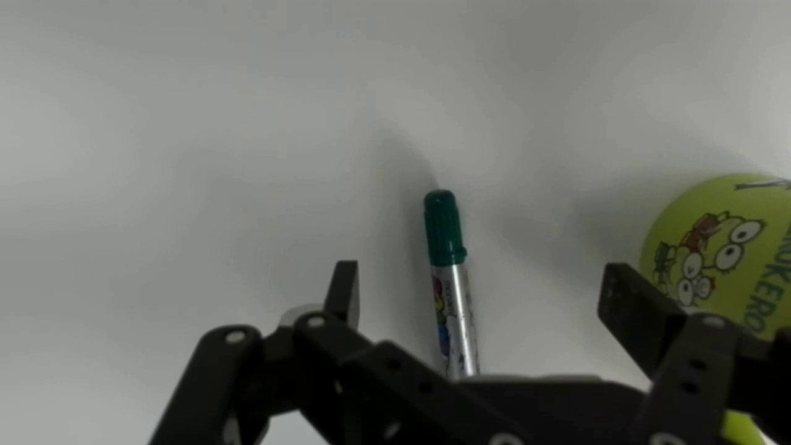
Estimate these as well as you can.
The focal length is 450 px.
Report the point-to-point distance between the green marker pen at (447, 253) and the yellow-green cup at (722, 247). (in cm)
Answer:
roughly 10.5 cm
